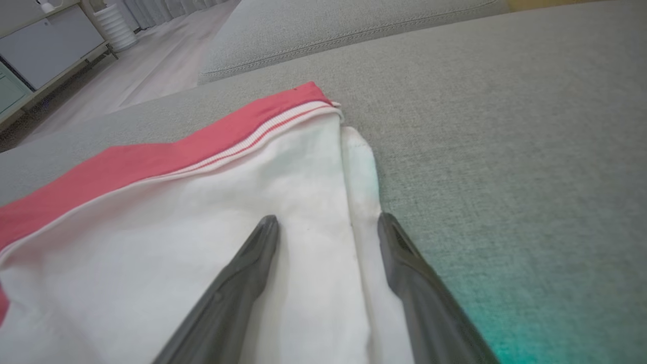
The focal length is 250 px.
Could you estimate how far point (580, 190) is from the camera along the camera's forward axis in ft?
0.30

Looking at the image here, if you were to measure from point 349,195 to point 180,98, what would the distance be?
8.67 inches

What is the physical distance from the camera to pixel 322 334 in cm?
7.7

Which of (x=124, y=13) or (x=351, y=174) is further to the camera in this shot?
(x=124, y=13)

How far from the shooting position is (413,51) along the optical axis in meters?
0.20

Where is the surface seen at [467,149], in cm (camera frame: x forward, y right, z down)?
(11.4, 6.6, -2.4)

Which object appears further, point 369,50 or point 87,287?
point 369,50

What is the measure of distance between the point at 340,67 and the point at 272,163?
131 millimetres

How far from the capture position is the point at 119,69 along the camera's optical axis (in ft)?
6.38

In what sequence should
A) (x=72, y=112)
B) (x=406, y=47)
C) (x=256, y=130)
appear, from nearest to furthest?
(x=256, y=130) → (x=406, y=47) → (x=72, y=112)

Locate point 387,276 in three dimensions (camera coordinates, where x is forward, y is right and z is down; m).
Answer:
(0.084, 0.022, 0.025)

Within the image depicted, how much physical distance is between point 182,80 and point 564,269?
1752 millimetres

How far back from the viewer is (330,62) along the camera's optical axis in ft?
0.70

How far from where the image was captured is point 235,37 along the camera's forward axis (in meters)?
0.43

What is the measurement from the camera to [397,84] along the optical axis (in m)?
0.16

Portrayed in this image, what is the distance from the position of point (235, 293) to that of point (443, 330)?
57 millimetres

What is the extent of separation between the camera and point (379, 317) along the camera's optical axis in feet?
0.26

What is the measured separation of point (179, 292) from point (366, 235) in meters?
0.07

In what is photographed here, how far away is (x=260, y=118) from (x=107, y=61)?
318.8 cm

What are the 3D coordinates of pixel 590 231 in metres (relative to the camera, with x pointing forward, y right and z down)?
(0.081, 0.091, 0.010)

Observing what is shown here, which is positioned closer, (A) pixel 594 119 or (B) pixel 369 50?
(A) pixel 594 119

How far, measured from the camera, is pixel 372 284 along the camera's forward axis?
85 mm

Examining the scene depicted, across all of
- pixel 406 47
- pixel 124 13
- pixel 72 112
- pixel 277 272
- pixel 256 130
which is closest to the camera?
pixel 277 272
